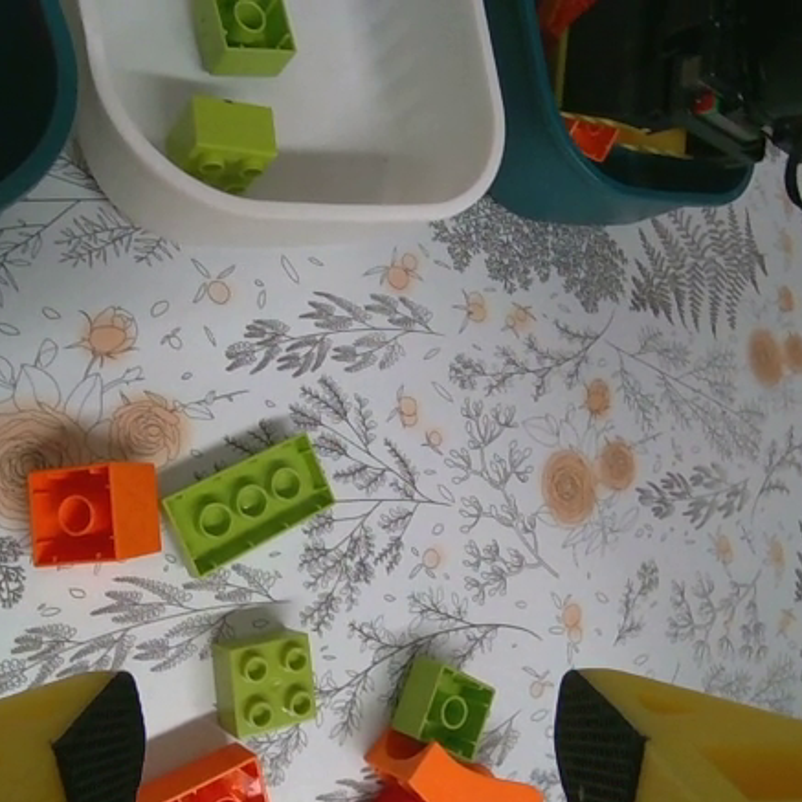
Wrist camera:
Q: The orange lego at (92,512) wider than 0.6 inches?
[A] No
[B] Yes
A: B
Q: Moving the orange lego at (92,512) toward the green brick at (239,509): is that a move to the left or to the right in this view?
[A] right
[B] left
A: A
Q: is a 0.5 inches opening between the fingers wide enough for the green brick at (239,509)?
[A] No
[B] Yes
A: A
